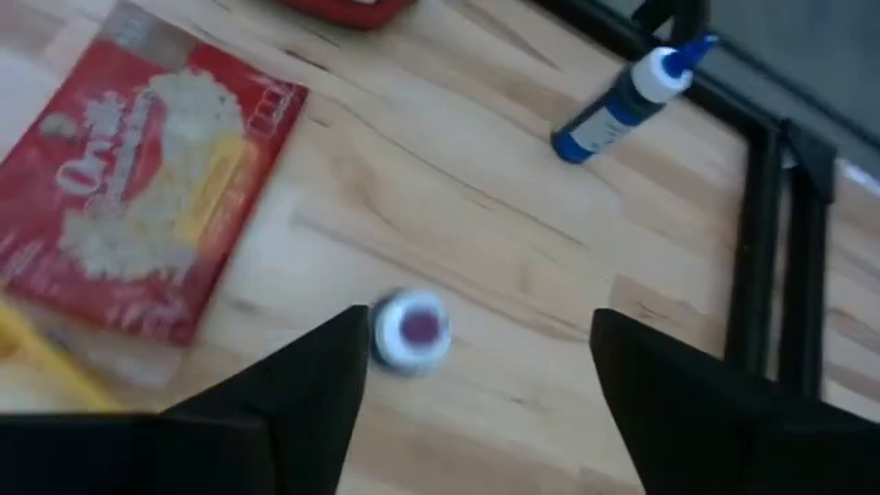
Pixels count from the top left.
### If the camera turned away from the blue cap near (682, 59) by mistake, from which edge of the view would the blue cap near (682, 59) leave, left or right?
right

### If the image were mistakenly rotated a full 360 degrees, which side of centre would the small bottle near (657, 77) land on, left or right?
right

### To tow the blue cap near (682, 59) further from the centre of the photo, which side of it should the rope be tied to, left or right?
right

